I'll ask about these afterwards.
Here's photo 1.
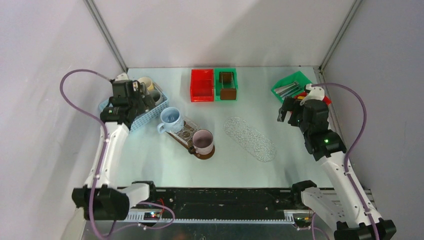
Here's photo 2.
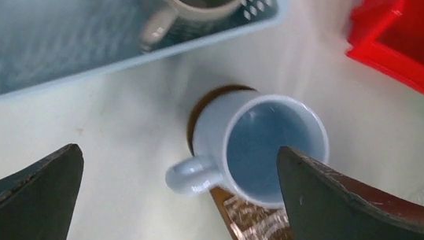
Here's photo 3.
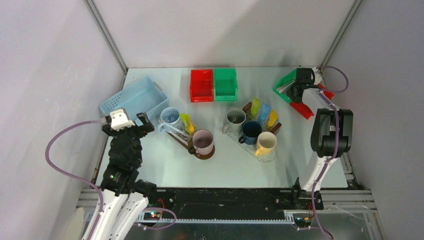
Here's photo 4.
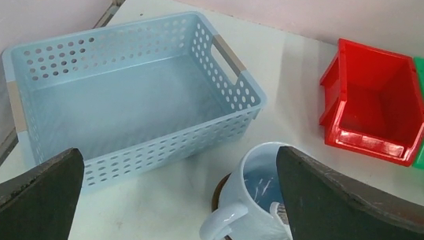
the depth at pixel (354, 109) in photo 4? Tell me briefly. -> That's 57.9 centimeters.
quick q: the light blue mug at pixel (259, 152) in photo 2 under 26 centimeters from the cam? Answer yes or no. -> no
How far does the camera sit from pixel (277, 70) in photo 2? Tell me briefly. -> Maybe 39.7 centimeters.
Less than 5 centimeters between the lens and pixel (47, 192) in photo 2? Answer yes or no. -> no
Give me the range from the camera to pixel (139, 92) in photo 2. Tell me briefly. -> Estimated at 35.5 centimeters.
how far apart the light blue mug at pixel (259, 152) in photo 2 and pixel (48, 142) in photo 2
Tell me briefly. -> I'd say 21.3 centimeters.
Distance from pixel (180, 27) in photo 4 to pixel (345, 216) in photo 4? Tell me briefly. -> About 49.9 centimeters apart.
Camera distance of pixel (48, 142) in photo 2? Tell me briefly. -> Roughly 33.2 centimeters from the viewpoint.
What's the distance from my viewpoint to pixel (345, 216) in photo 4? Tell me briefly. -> I'd estimate 9.1 centimeters.
